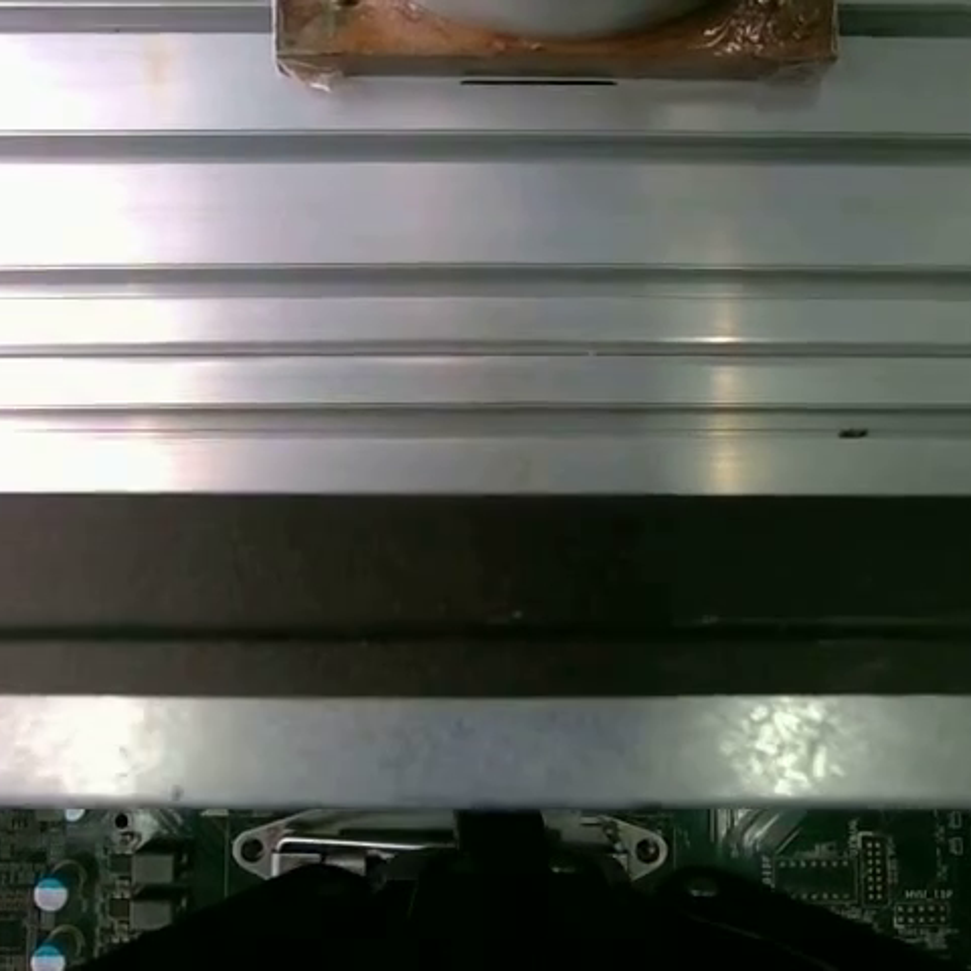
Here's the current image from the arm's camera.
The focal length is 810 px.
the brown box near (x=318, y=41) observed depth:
22.1 cm
